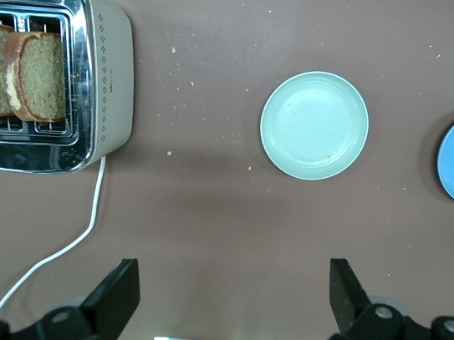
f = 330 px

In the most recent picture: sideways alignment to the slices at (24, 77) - 9.6 inches left
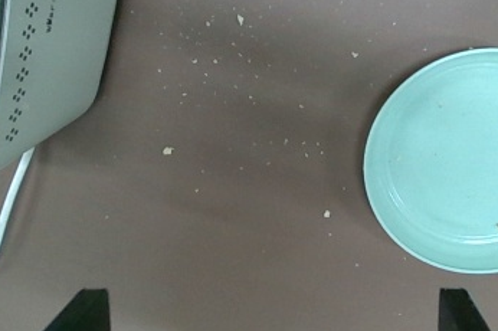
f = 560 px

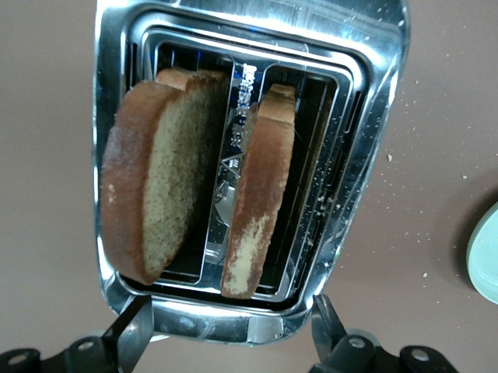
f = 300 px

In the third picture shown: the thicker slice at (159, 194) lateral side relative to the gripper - Left
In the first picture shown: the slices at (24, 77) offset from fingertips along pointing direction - 7.8 inches
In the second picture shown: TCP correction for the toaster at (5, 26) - 6.0 inches left and 3.3 inches up
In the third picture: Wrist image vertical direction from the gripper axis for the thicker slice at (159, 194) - Up
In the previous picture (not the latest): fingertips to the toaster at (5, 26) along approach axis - 5.4 inches
